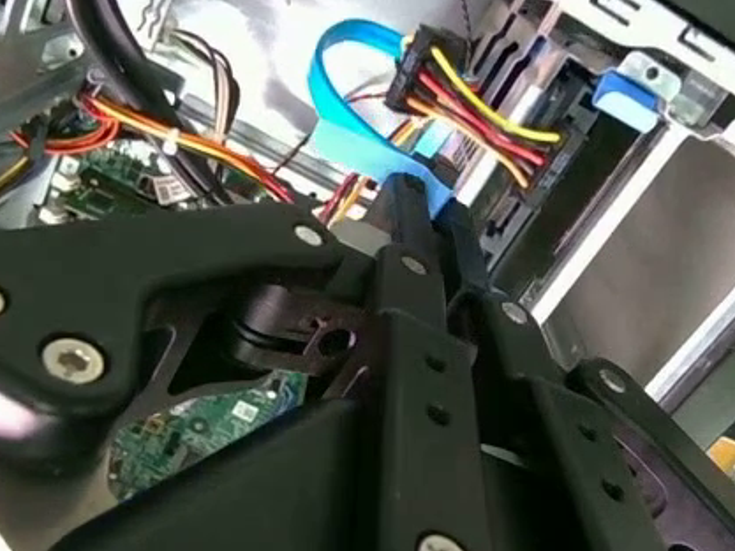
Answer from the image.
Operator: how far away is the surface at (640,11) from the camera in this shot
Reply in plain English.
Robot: That's 16.1 centimetres.
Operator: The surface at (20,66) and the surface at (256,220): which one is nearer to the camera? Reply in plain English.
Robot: the surface at (256,220)
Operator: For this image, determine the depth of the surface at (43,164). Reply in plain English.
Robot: About 33.4 centimetres.
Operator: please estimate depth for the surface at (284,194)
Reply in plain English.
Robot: I'd estimate 27.9 centimetres.
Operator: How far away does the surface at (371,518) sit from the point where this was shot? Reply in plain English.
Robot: The depth is 6.8 centimetres.
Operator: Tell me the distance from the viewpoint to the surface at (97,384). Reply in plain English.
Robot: Somewhere near 6.8 centimetres.
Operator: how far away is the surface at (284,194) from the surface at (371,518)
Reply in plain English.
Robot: Around 22.1 centimetres, point to point.
